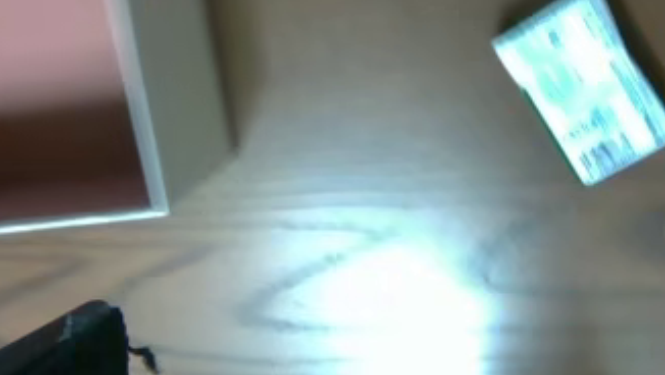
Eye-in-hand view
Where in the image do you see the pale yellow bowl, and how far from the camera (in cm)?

no pale yellow bowl visible

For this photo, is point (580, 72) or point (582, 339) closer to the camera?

point (580, 72)

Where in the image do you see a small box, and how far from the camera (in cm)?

(586, 84), 30.5 centimeters

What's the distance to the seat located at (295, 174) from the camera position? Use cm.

seat not found

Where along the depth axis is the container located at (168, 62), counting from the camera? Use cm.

31.3 centimeters

